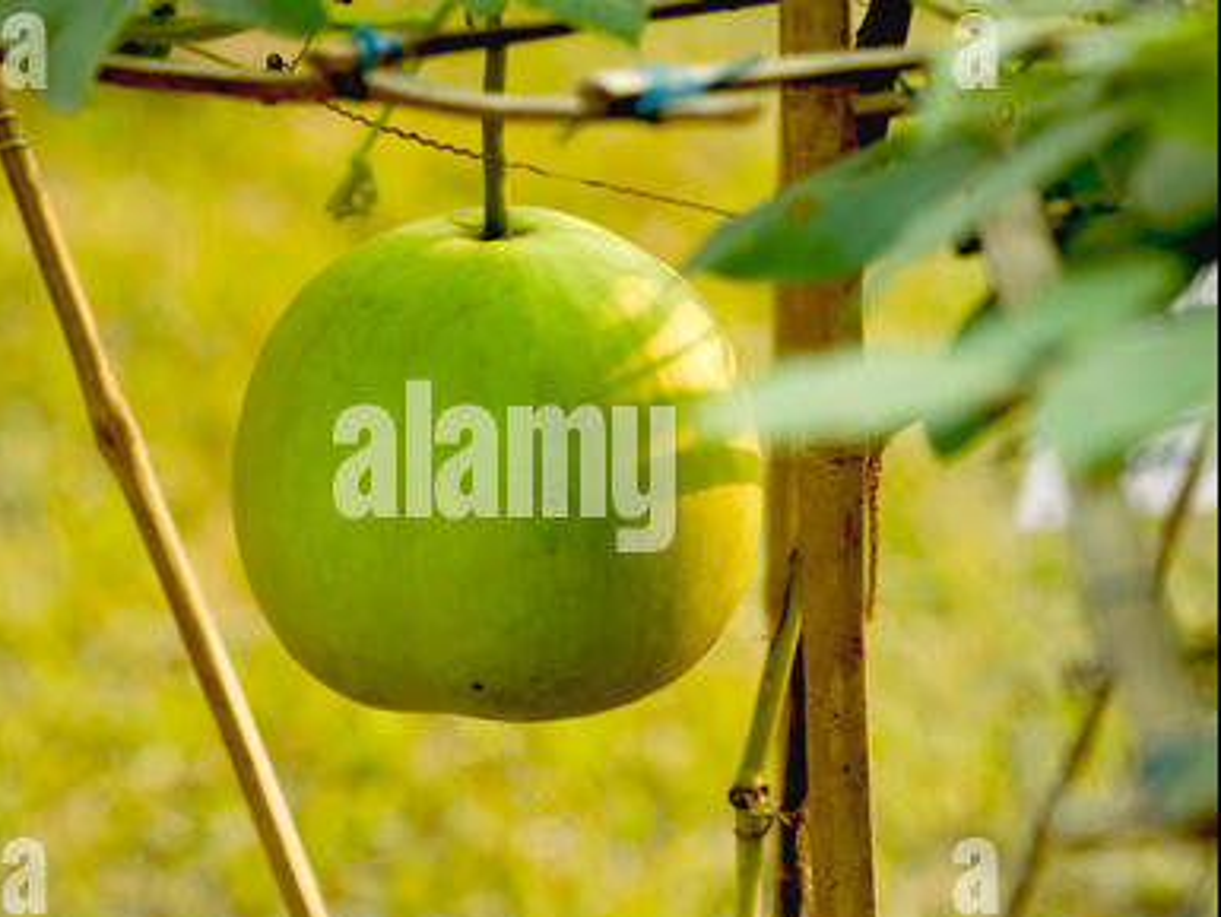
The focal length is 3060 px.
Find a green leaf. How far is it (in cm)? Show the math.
Pixel: (937, 372)
Opposite edges: (702, 436), (1171, 283)
Span in pixels = sqrt((1171 - 702)**2 + (436 - 283)**2) = 493 px
Actual span ~ 12.5 cm
Distance = focal length * actual span / span in pixels = 3060 * 12.5 / 493 = 77.6 cm
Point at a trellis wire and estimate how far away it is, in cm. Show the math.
Pixel: (521, 166)
Opposite edges: (321, 103), (734, 214)
Span in pixels = sqrt((734 - 321)**2 + (214 - 103)**2) = 428 px
Actual span ~ 18.1 cm
Distance = focal length * actual span / span in pixels = 3060 * 18.1 / 428 = 129.4 cm
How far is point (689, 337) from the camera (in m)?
1.253
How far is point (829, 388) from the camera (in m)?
0.764
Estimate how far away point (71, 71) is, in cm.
103.3
